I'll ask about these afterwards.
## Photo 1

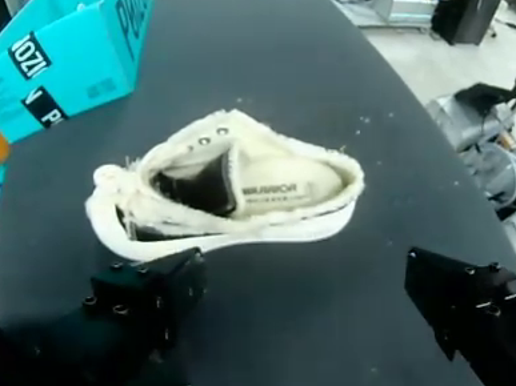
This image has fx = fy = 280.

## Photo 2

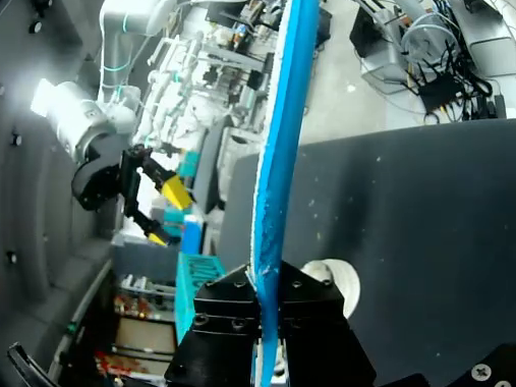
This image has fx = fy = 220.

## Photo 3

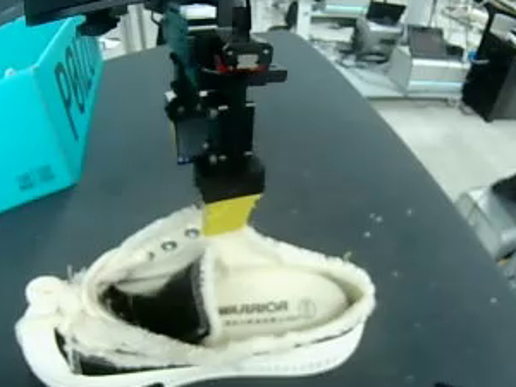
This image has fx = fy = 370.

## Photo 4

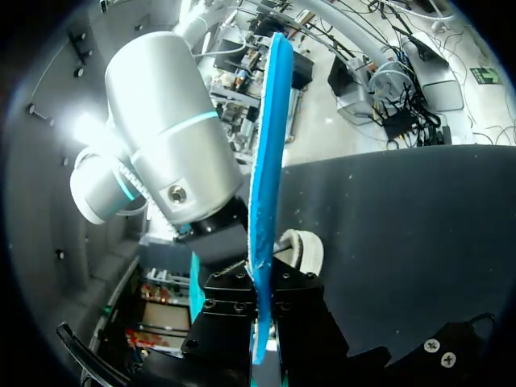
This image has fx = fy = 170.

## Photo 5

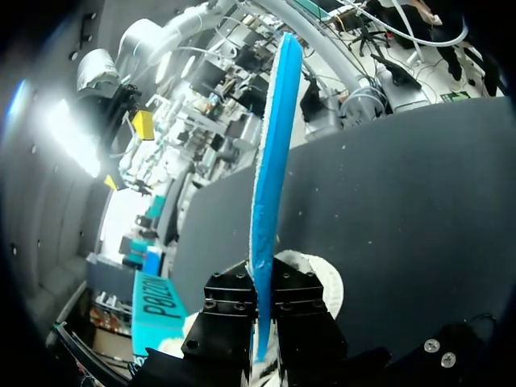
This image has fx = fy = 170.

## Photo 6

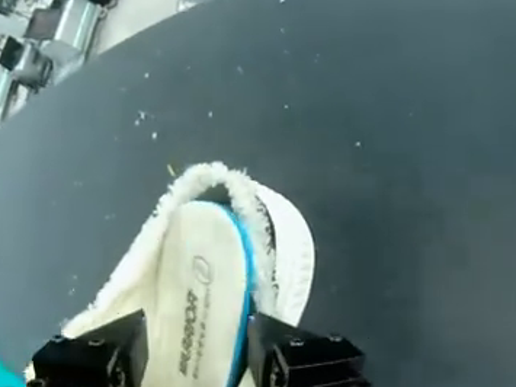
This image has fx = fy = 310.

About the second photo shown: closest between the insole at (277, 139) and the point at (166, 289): the insole at (277, 139)
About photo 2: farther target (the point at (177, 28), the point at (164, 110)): the point at (177, 28)
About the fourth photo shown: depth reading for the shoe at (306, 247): 25 cm
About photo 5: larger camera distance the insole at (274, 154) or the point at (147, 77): the point at (147, 77)
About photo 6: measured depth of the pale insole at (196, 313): 12 cm
